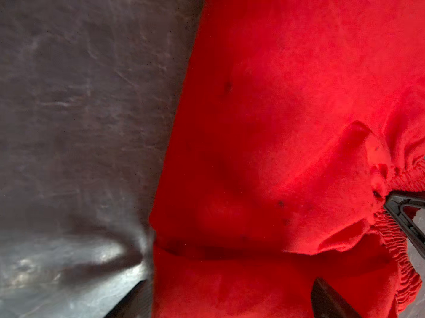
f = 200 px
The distance separating the gathered waistband at <403, 180> from the fingertips is twenty centimetres.
